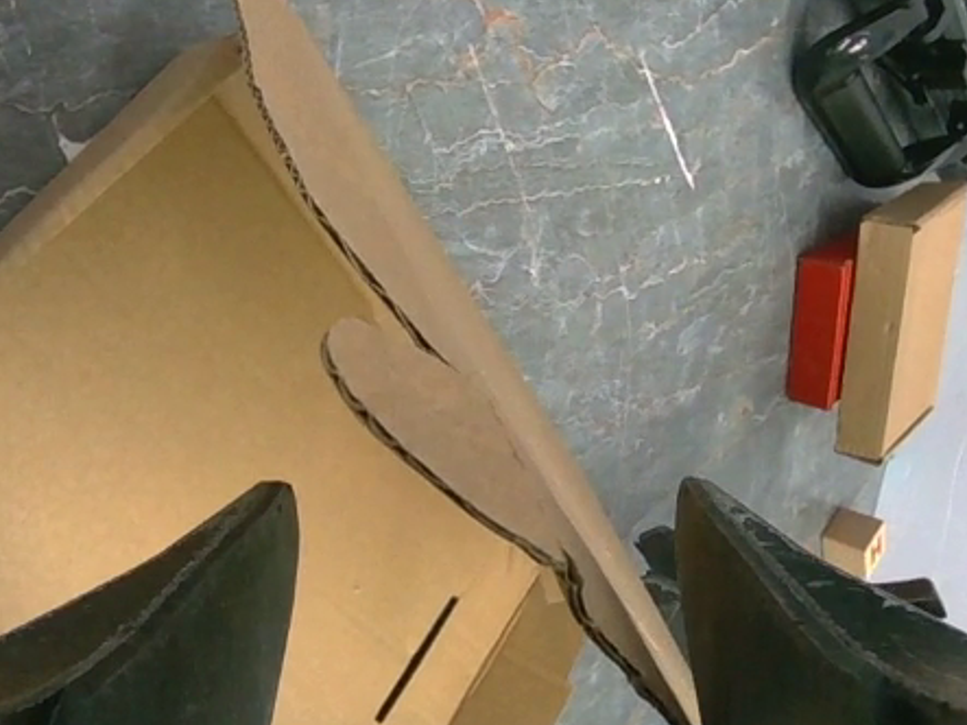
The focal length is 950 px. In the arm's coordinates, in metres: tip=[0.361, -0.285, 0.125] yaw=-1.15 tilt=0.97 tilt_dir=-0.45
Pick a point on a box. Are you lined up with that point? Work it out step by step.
Box: pixel (206, 333)
Spot straight below the gripper: (126, 366)
Gap right in the image ≈ 0.021 m
Gap up in the image ≈ 0.004 m
Image right, in the arm's axes = (cos(yaw), sin(yaw)) = (cos(-1.15), sin(-1.15)) = (0.408, -0.913)
Image up, in the arm's axes = (-sin(yaw), cos(yaw)) = (0.913, 0.408)
Move = gap right * image right + gap up * image up = 0.021 * (0.408, -0.913) + 0.004 * (0.913, 0.408) = (0.012, -0.018) m
Goal = tip + move = (0.361, -0.285) + (0.012, -0.018) = (0.373, -0.303) m
Length of the move = sqrt(0.012^2 + (-0.018)^2) = 0.022 m
Lined up (within 0.02 m)? 0.022 >= 0.02, so no
